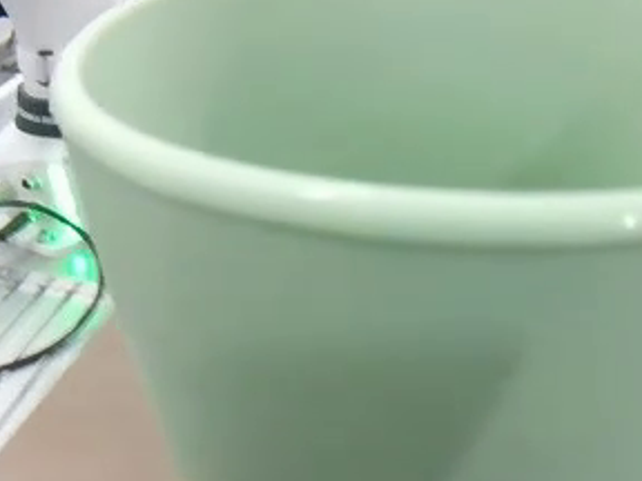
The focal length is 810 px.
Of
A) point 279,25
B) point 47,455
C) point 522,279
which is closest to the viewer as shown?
point 522,279

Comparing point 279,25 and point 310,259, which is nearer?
point 310,259

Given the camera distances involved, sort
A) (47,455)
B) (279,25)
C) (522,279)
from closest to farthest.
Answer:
(522,279) < (279,25) < (47,455)

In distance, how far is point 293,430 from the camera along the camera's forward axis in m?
0.063

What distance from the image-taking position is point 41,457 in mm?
367

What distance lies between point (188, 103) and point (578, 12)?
0.182 feet

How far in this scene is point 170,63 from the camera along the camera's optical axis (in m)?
0.099

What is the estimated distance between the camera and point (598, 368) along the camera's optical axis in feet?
0.176

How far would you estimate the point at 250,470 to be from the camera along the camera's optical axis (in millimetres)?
71

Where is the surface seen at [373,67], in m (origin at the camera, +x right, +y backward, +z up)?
(0.007, -0.118, 0.026)

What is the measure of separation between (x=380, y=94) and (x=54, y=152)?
2.093 feet

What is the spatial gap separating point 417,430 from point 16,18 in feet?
2.246

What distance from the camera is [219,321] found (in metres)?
0.061

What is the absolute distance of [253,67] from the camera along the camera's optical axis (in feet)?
0.361

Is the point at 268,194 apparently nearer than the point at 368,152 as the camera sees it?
Yes

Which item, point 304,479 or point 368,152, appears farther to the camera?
point 368,152

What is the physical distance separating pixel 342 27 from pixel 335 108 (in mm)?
12

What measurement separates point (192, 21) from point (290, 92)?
0.020 m

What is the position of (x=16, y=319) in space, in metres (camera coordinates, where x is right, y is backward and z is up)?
(-0.269, -0.674, -0.066)

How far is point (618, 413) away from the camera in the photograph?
57 millimetres

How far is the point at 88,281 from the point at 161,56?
2.113 feet

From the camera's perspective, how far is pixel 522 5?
11.1cm

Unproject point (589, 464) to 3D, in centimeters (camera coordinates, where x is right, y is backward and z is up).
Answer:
(2.1, -6.0, -1.8)
